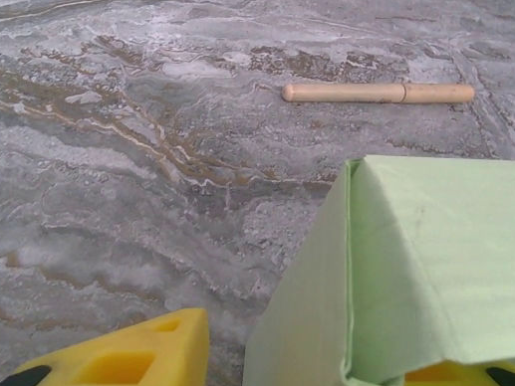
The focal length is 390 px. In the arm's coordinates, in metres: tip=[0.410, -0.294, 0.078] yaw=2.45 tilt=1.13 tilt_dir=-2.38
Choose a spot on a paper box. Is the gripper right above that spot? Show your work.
Paper box: at (431, 261)
Where the gripper would land: (225, 380)
Error right in the image ≈ 0.013 m
Error up in the image ≈ -0.003 m
Image right, in the arm's axes = (cos(yaw), sin(yaw)) = (cos(2.45), sin(2.45)) = (-0.770, 0.638)
Image up, in the arm's axes = (-sin(yaw), cos(yaw)) = (-0.638, -0.770)
Move = error right * image right + error up * image up = 0.013 * (-0.770, 0.638) + (-0.003) * (-0.638, -0.770) = (-0.008, 0.011) m
New position = tip + move = (0.410, -0.294) + (-0.008, 0.011) = (0.402, -0.283) m
Length of the move = sqrt((-0.008)^2 + 0.011^2) = 0.014 m
Lined up (within 0.02 m)? 0.014 < 0.02, so yes
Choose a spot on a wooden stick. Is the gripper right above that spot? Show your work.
Wooden stick: at (409, 93)
Where the gripper would land: (225, 380)
Error right in the image ≈ 0.104 m
Error up in the image ≈ 0.169 m
Image right, in the arm's axes = (cos(yaw), sin(yaw)) = (cos(2.45), sin(2.45)) = (-0.770, 0.638)
Image up, in the arm's axes = (-sin(yaw), cos(yaw)) = (-0.638, -0.770)
Move = error right * image right + error up * image up = 0.104 * (-0.770, 0.638) + 0.169 * (-0.638, -0.770) = (-0.188, -0.064) m
New position = tip + move = (0.410, -0.294) + (-0.188, -0.064) = (0.222, -0.358) m
Length of the move = sqrt((-0.188)^2 + (-0.064)^2) = 0.199 m
Lined up (within 0.02 m)? 0.199 >= 0.02, so no
